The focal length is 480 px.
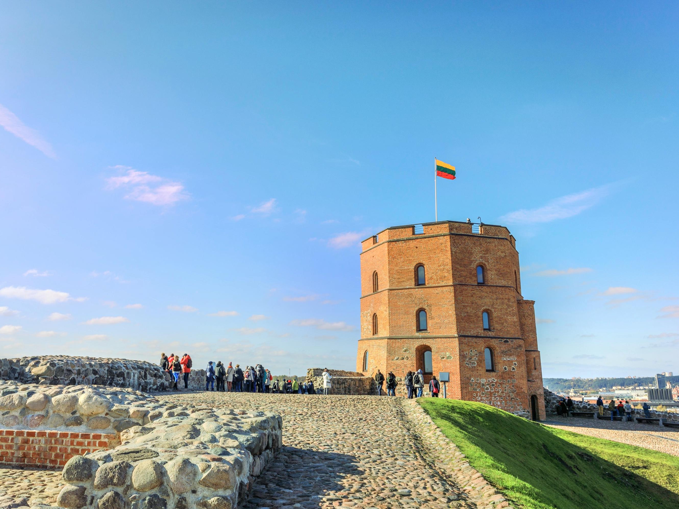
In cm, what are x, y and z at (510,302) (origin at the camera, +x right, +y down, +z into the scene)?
(1119, 315, 3178)

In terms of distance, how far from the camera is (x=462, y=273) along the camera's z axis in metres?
31.4

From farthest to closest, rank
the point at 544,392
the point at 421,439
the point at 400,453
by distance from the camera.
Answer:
the point at 544,392 → the point at 421,439 → the point at 400,453

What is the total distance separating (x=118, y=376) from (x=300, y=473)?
13.6 meters

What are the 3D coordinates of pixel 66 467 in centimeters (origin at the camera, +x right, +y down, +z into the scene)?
(-297, 232, 522)

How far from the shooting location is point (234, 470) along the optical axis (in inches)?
222

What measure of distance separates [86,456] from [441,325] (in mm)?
27108

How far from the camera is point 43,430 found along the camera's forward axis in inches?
297

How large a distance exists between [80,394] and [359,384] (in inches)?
894

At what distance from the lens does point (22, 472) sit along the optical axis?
7384 millimetres

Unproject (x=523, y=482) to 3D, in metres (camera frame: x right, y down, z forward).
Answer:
(3.54, 4.40, 9.36)

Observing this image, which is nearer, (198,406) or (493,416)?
(198,406)

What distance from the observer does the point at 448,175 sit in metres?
33.2

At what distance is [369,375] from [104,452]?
27.4 m

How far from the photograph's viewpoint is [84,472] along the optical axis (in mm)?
5242

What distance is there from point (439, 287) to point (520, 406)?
883cm

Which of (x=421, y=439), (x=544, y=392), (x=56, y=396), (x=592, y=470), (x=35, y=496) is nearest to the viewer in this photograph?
(x=35, y=496)

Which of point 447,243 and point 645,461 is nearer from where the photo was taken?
point 645,461

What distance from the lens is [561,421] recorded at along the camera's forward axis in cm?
3412

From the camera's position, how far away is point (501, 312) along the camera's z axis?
31.6m

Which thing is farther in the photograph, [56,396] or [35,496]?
[56,396]

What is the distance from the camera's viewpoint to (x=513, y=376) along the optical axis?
3065 cm

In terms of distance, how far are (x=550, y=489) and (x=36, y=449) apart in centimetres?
1091
